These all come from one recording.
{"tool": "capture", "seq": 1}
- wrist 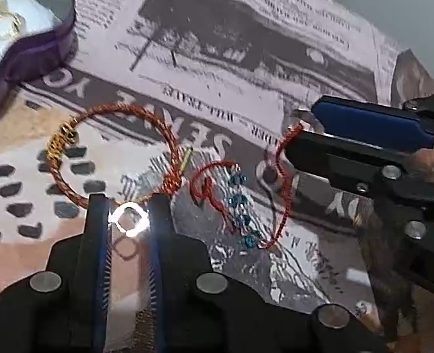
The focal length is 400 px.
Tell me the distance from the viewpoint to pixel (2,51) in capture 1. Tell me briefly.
15.9 cm.
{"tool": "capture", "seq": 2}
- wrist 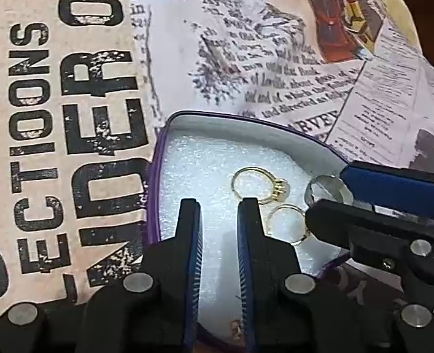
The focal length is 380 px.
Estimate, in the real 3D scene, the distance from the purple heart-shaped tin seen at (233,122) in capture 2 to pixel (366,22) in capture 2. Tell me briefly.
Somewhere around 24.6 cm.
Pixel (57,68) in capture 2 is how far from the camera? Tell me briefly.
Approximately 18.3 cm.
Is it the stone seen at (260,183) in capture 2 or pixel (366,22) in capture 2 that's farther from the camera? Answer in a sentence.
Pixel (366,22) in capture 2 is more distant.
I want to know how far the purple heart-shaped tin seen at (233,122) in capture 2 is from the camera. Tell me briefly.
Somewhere near 16.6 cm.
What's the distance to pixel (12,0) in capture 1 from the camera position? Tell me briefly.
Around 17.8 cm.
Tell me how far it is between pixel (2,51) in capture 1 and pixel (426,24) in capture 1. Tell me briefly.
approx 116.4 cm
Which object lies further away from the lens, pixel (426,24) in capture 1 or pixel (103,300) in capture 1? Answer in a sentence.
It would be pixel (426,24) in capture 1.
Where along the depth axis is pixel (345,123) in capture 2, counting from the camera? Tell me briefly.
22.2 cm from the camera.
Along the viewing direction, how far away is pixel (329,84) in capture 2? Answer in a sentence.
Pixel (329,84) in capture 2 sits about 25.0 cm away.
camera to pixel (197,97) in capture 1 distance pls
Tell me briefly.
Maybe 20.8 cm.
